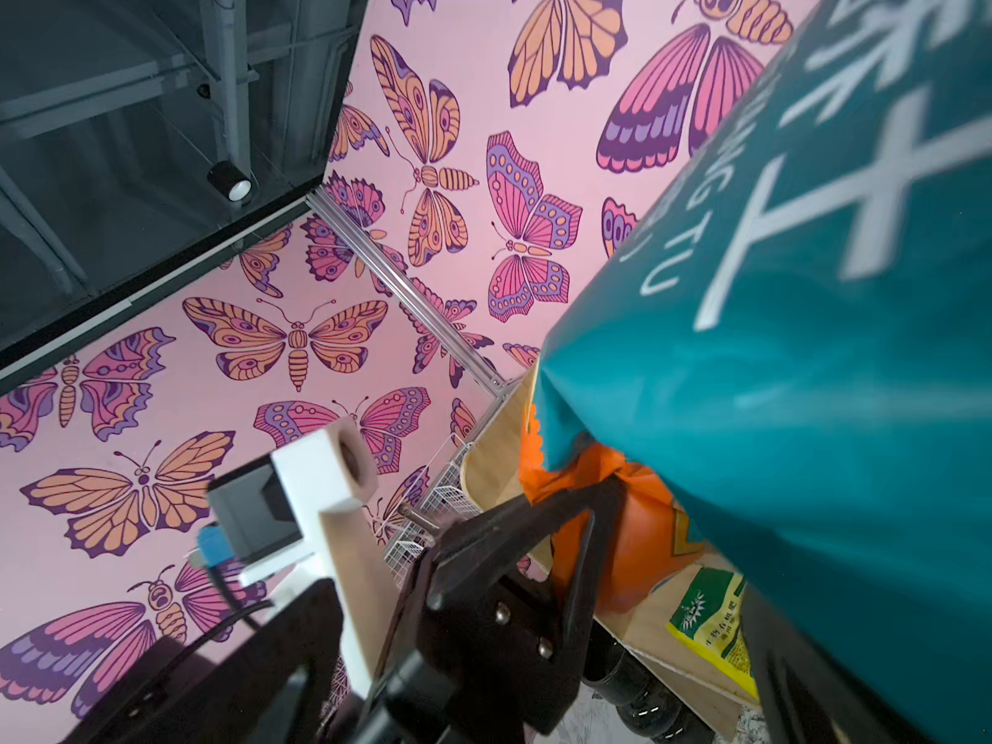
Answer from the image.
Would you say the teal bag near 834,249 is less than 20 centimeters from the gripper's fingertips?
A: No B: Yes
B
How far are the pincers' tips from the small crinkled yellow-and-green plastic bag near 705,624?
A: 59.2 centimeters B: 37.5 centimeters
B
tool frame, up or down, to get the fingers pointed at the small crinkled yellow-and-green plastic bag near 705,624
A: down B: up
A
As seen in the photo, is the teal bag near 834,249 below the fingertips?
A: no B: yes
A
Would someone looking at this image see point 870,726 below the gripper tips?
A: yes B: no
A
